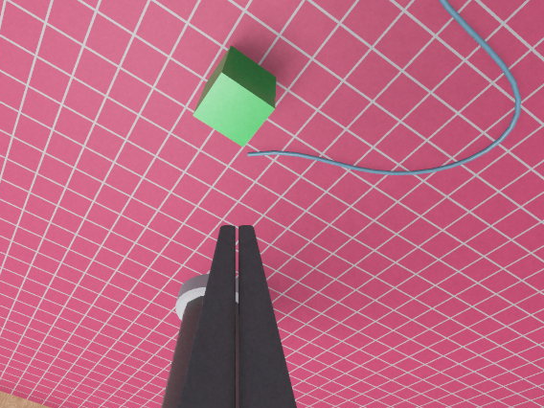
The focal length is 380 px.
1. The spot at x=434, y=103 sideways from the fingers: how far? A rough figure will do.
14 cm to the right to line up with the spot at x=434, y=103.
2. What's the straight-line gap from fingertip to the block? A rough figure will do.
Distance is 10 cm.
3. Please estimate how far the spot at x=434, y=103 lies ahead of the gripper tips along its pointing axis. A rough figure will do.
Approximately 14 cm.
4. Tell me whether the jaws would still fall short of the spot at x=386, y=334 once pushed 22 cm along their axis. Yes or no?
No
